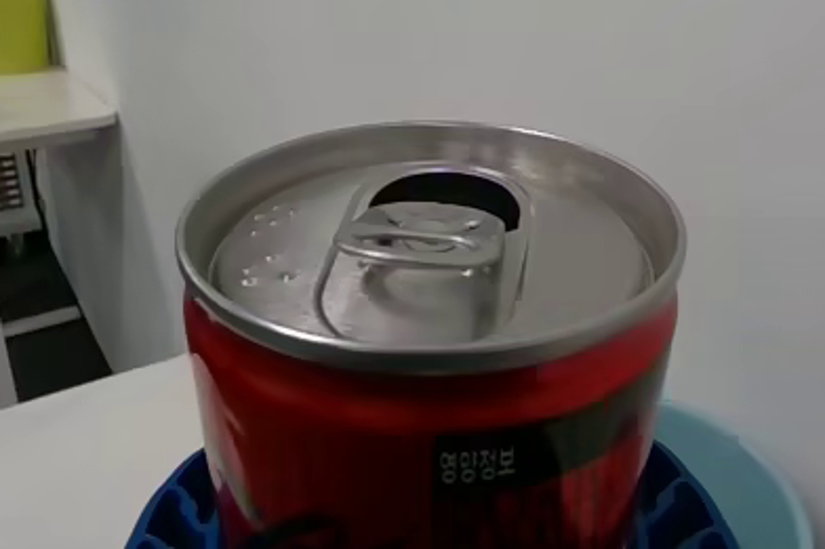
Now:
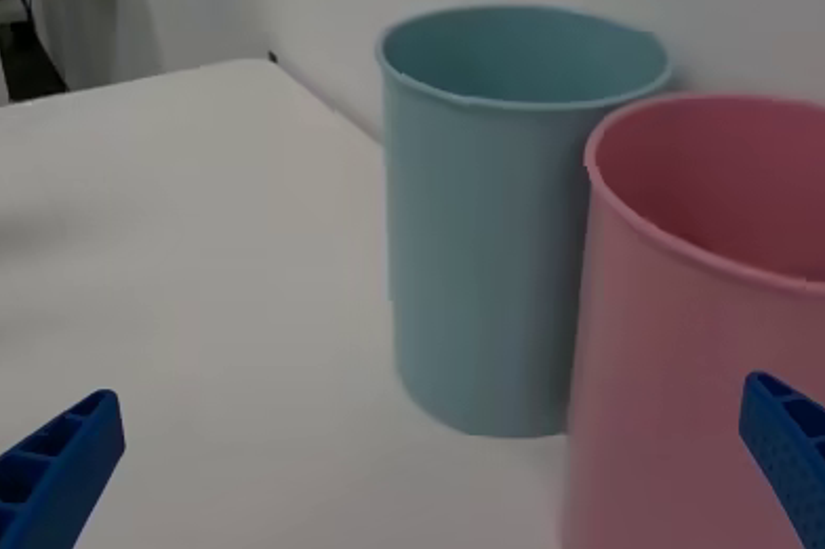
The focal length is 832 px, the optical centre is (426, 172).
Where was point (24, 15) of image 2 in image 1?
[38, 224]
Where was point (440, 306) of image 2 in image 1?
out of view
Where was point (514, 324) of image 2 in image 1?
out of view
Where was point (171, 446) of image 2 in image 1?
out of view
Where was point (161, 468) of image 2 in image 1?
out of view
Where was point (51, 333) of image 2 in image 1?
out of view
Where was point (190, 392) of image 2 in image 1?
out of view
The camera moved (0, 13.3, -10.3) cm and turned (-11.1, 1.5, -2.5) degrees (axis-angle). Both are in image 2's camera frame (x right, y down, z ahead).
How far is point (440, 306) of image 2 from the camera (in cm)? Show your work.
Match in image 1: out of view, so can't triangulate
Depth ≈ 46.8 cm
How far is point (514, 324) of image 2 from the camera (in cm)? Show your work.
Match in image 1: out of view, so can't triangulate
Depth ≈ 45.2 cm
